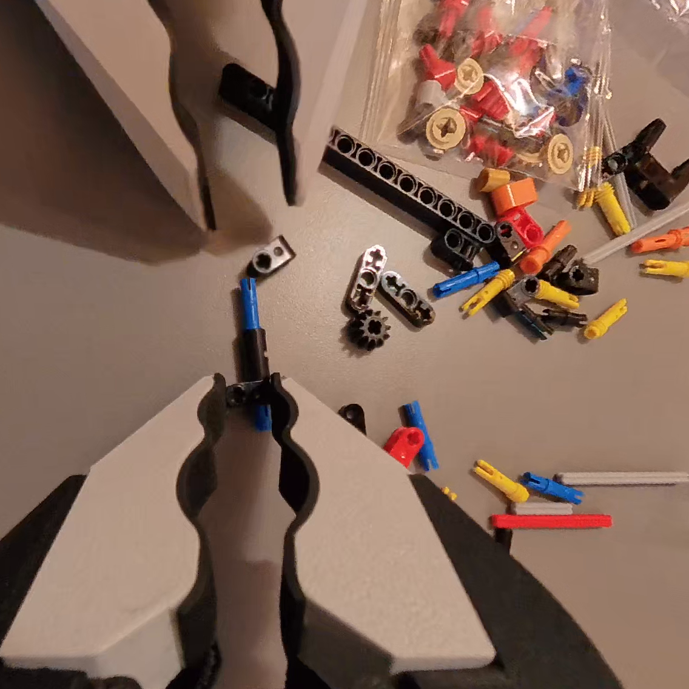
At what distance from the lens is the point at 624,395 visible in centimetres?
20.9

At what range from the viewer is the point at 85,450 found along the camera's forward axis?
13.1cm

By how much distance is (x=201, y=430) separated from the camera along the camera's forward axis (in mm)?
100

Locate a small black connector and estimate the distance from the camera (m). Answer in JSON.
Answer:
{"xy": [272, 255], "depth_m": 0.161}

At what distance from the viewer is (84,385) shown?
13.5cm

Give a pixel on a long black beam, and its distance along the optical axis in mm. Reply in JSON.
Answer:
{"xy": [412, 187], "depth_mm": 182}

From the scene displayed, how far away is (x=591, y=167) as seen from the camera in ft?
0.688

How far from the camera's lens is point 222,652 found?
135 mm

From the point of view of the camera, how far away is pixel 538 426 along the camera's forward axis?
7.59 inches

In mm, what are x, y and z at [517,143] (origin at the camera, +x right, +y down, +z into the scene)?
(56, -66, 201)

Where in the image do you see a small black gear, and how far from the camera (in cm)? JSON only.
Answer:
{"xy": [367, 330], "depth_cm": 16.5}

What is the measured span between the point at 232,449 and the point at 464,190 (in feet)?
0.407

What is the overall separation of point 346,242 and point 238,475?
0.086 meters

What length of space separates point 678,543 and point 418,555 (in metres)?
0.180

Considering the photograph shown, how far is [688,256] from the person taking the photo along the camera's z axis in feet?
0.759

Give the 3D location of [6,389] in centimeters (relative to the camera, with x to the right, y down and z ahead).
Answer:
(-9.9, 1.3, 12.6)
